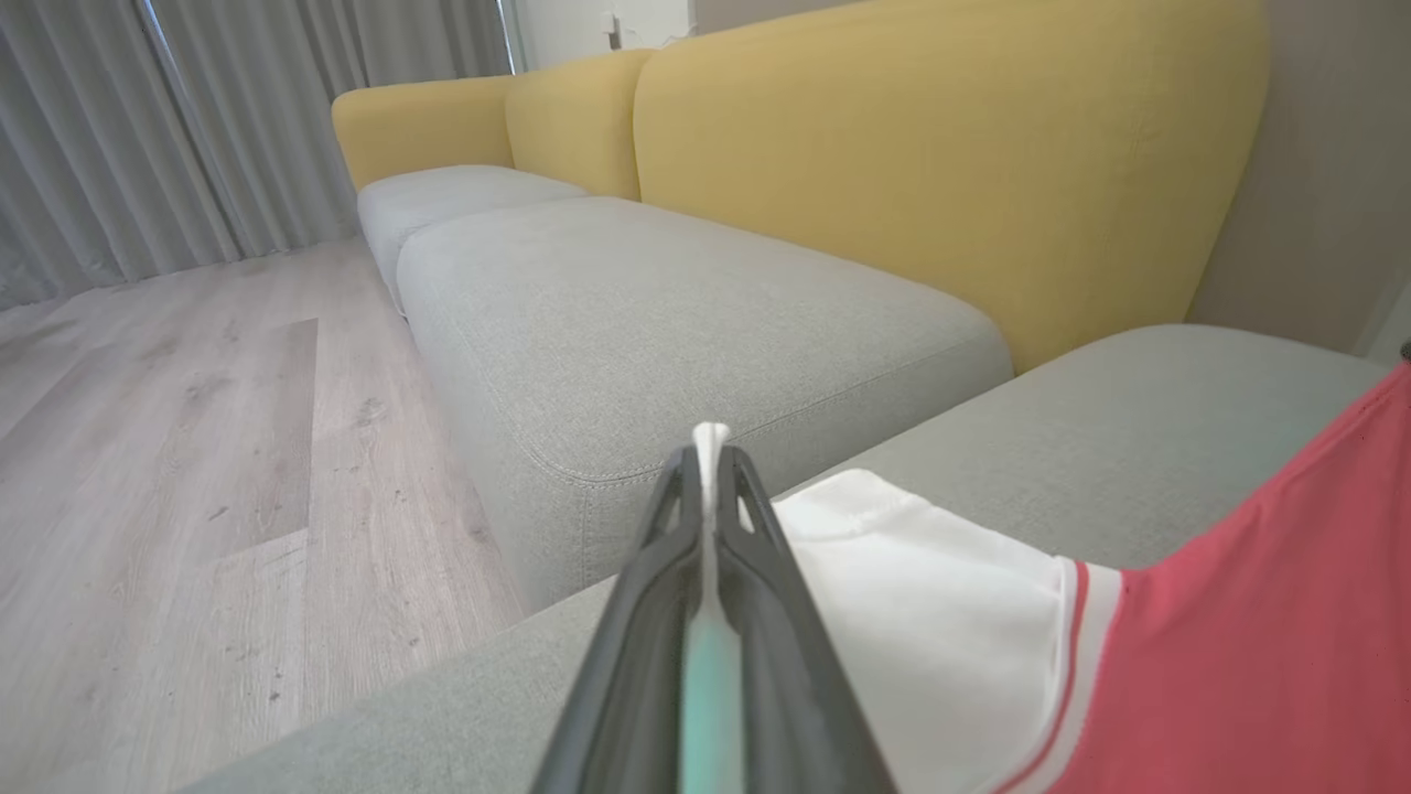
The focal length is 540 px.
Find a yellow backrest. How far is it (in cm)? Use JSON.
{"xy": [987, 145], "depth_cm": 60.2}
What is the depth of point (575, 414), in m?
0.46
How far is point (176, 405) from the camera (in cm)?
128.0
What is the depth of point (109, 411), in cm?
127.3
